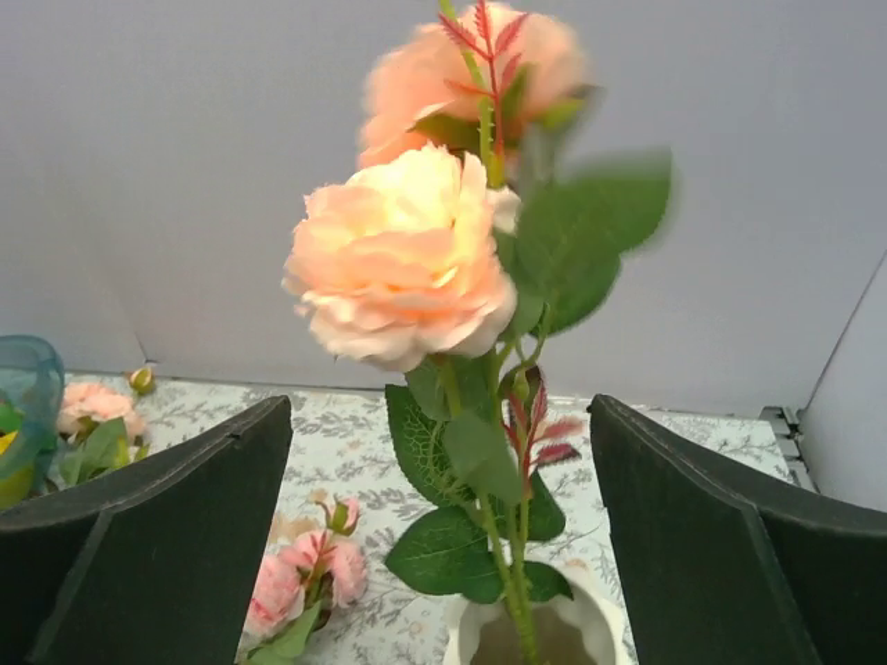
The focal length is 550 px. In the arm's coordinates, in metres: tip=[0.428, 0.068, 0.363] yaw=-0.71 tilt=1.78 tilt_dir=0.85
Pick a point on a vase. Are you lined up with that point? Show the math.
Vase: pixel (580, 629)
Where the gripper would land if lowered straight down: (454, 574)
Offset right in the image ≈ 0.050 m
Offset up in the image ≈ -0.003 m
Image right, in the arm's axes = (cos(yaw), sin(yaw)) = (cos(-0.71), sin(-0.71)) = (0.758, -0.652)
Image up, in the arm's axes = (-sin(yaw), cos(yaw)) = (0.652, 0.758)
Move = offset right · image right + offset up · image up = 0.050 · (0.758, -0.652) + (-0.003) · (0.652, 0.758) = (0.036, -0.035) m
Target = tip + move = (0.428, 0.068) + (0.036, -0.035) = (0.464, 0.033) m
Distance to move = √(0.036² + (-0.035)²) = 0.050 m
Lined up (within 0.02 m)? 0.050 ≥ 0.02, so no
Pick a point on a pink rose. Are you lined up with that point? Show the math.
Pink rose: pixel (395, 269)
Where the gripper would land if lowered straight down: (454, 574)
Offset right in the image ≈ -0.009 m
Offset up in the image ≈ 0.015 m
Image right, in the arm's axes = (cos(yaw), sin(yaw)) = (cos(-0.71), sin(-0.71)) = (0.758, -0.652)
Image up, in the arm's axes = (-sin(yaw), cos(yaw)) = (0.652, 0.758)
Move = offset right · image right + offset up · image up = -0.009 · (0.758, -0.652) + 0.015 · (0.652, 0.758) = (0.003, 0.017) m
Target = tip + move = (0.428, 0.068) + (0.003, 0.017) = (0.431, 0.085) m
Distance to move = √(0.003² + 0.017²) = 0.017 m
Lined up (within 0.02 m)? 0.017 < 0.02, so yes
